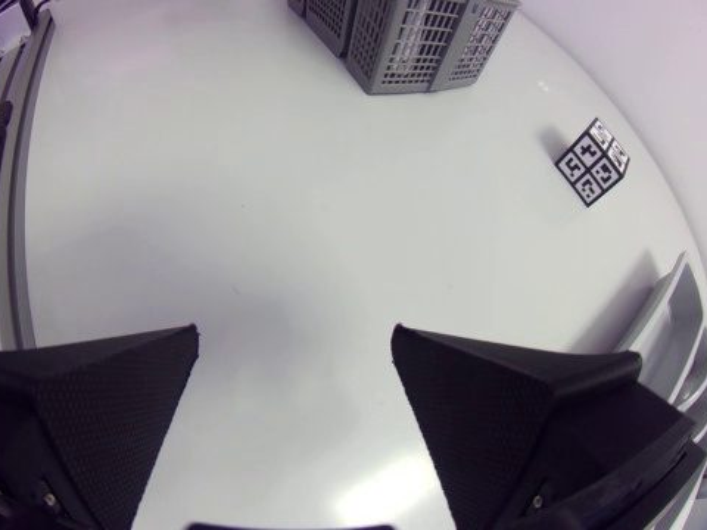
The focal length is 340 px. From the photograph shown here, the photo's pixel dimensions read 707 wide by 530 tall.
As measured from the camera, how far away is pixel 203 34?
27.0 centimetres

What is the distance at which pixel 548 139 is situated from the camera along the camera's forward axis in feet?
1.042

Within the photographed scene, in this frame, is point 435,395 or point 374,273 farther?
point 374,273

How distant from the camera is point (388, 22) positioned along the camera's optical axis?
0.205 m

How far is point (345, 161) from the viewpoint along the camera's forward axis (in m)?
0.237

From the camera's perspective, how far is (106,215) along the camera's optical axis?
18.1 centimetres

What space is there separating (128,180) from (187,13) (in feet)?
0.871

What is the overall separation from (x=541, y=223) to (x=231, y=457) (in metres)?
0.290

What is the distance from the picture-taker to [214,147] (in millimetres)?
218

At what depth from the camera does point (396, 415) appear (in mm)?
180

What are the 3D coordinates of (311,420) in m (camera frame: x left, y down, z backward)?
(0.020, 0.086, -0.169)

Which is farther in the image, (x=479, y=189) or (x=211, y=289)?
(x=479, y=189)

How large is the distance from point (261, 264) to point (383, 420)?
0.385ft

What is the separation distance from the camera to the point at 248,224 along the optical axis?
7.95 inches

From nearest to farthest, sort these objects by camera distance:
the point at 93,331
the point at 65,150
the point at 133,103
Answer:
the point at 93,331
the point at 65,150
the point at 133,103

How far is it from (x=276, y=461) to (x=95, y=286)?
0.153 metres

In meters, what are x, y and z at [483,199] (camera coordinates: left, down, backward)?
(-0.107, -0.051, -0.254)
